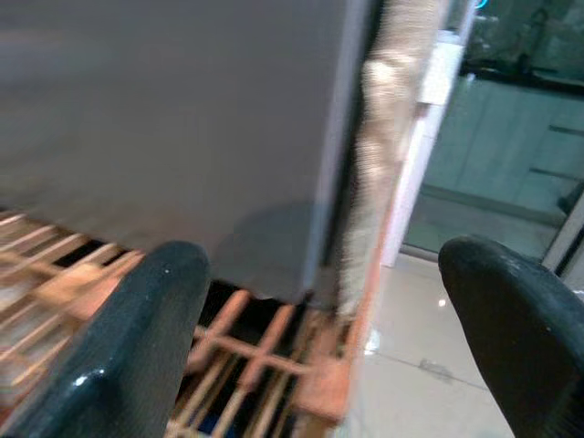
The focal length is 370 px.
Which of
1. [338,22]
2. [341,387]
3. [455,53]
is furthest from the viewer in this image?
[455,53]

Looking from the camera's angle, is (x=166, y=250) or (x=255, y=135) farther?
(x=255, y=135)

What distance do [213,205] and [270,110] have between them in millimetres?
103

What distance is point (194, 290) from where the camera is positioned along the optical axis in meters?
0.087

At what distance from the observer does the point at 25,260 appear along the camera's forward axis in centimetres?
36.5

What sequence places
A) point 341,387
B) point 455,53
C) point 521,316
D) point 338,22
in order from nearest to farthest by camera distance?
point 521,316
point 338,22
point 341,387
point 455,53

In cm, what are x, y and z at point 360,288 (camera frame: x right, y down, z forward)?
(6.2, 6.3, 33.6)

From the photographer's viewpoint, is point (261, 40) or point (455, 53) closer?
point (261, 40)

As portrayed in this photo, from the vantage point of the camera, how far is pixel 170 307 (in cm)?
7.3

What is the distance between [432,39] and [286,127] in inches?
4.49

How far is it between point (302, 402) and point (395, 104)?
8.78 inches

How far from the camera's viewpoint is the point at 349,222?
0.282m

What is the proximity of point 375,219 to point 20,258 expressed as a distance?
344 mm

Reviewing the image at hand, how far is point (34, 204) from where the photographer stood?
416 mm

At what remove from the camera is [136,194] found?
354 millimetres

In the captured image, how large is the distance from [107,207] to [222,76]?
19.7 centimetres

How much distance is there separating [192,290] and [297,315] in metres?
0.292

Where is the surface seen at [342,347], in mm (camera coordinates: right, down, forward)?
(45, 114, 329)

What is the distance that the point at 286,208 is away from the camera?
0.302 meters

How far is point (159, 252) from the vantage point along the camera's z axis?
8.4 centimetres

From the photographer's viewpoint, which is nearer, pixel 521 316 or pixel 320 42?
pixel 521 316

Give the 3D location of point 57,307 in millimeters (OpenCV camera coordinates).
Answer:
(-208, 78, 331)

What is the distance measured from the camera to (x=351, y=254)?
0.291 meters
